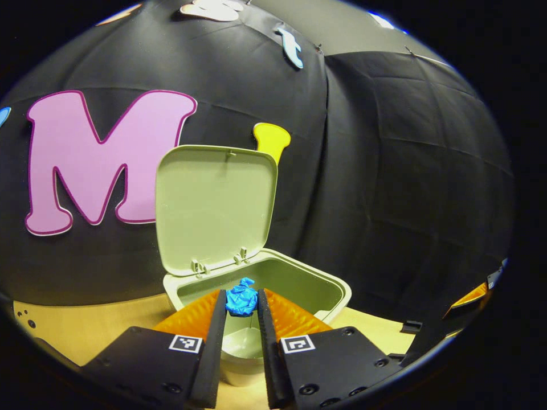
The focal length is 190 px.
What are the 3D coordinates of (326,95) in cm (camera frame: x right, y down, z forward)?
(27.9, -57.5, 69.2)

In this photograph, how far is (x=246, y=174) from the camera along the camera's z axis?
0.258m

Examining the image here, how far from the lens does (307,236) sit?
82.1 centimetres

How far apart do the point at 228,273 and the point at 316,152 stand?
62.1 cm

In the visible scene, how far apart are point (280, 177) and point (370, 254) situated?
0.538 m

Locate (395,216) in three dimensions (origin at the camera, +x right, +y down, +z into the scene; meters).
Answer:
(0.513, 0.044, 0.634)

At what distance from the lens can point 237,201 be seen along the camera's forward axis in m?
0.258

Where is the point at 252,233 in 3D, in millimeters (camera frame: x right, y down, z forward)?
(-34, 52, 293)

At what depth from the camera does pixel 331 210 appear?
2.600 ft

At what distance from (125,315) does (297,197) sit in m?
0.720

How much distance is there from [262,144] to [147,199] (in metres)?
0.326

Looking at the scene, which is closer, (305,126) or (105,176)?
(105,176)

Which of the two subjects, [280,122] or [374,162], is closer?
[280,122]

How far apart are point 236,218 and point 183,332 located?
0.208m

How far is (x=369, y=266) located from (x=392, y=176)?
1.431 feet

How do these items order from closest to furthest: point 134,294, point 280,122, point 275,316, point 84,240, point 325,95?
point 275,316
point 84,240
point 134,294
point 280,122
point 325,95

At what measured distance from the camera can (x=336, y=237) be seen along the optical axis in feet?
2.599

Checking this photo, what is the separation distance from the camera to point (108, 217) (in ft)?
0.761

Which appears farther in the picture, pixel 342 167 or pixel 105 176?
pixel 342 167

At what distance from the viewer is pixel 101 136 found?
7.14 inches

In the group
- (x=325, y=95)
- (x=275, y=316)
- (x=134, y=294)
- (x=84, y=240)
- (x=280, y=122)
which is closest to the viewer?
(x=275, y=316)

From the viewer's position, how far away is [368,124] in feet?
2.276

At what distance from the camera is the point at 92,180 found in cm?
19.1
